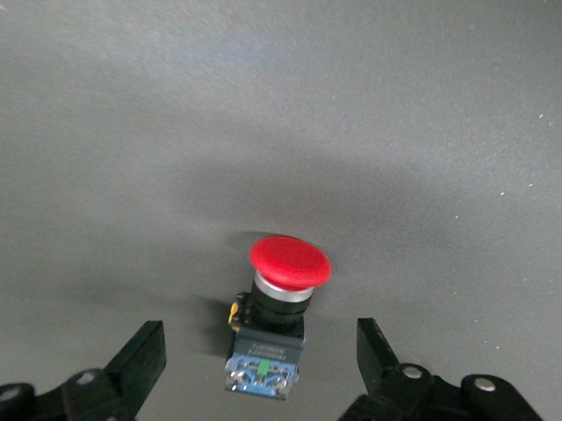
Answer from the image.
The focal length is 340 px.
<question>How far does the red button at (281, 307) sit from the gripper fingertips, in metres? Round it. Leave out the unit.</question>
<answer>0.02</answer>
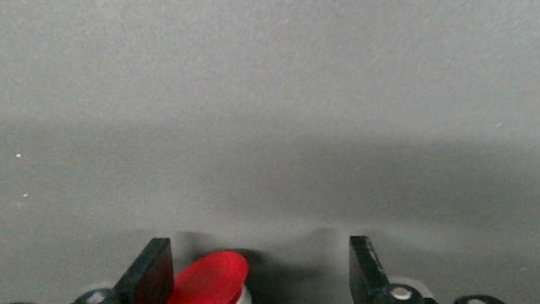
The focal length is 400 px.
<question>How far does the red button at (204, 292) sit from the gripper fingertips, in metres? Round it. Leave out the unit.</question>
<answer>0.03</answer>
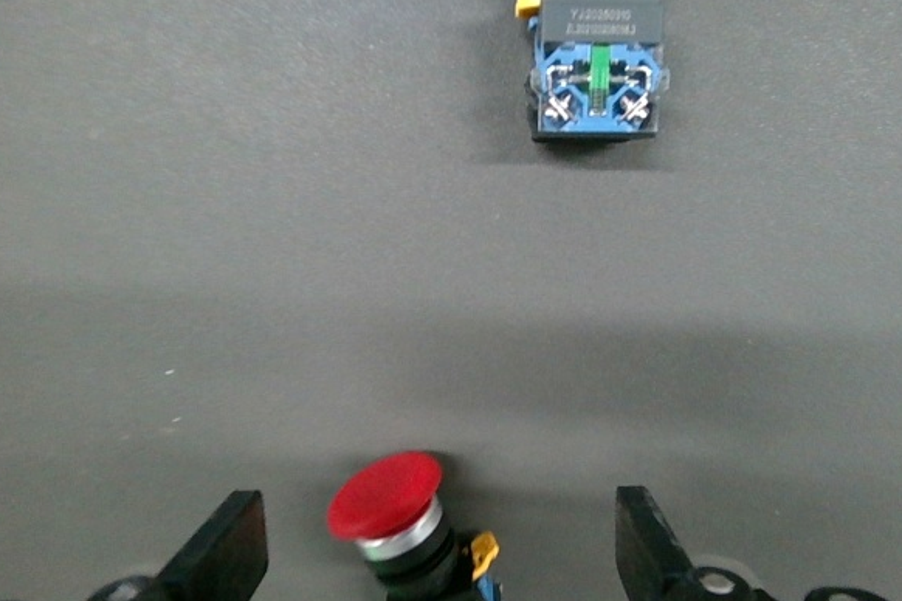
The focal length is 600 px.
<question>How far does the red button at (386, 501) sit from the gripper fingertips, in metres? Round it. Leave out the unit.</question>
<answer>0.03</answer>
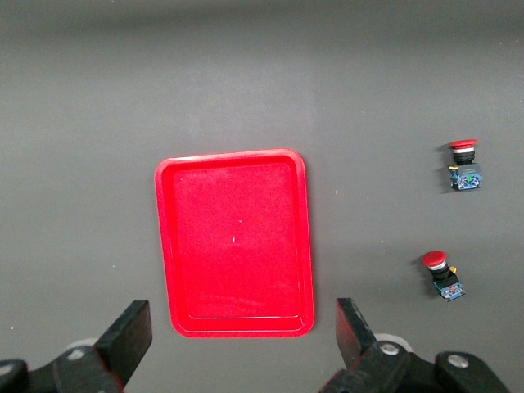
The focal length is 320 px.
<question>How far does the red tray at (232, 241) sit from the gripper fingertips, in metres? Round it. Leave out the unit.</question>
<answer>0.42</answer>
